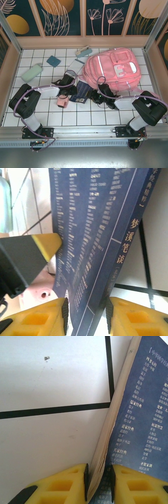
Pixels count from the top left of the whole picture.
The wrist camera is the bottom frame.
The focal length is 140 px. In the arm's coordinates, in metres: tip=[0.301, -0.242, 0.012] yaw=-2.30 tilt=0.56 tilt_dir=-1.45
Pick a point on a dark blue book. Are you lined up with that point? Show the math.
Dark blue book: at (158, 423)
Spot straight below the gripper: (100, 471)
Gap right in the picture ≈ 0.044 m
Gap up in the picture ≈ 0.032 m
Picture right, in the arm's axes = (cos(yaw), sin(yaw)) = (cos(-2.30), sin(-2.30)) = (-0.666, -0.746)
Picture up, in the arm's axes = (-sin(yaw), cos(yaw)) = (0.746, -0.666)
Move = gap right × picture right + gap up × picture up = 0.044 × (-0.666, -0.746) + 0.032 × (0.746, -0.666) = (-0.005, -0.054) m
Target = tip + move = (0.301, -0.242) + (-0.005, -0.054) = (0.296, -0.296) m
Distance to move = √((-0.005)² + (-0.054)²) = 0.054 m
Lined up (within 0.02 m)? 0.054 ≥ 0.02, so no
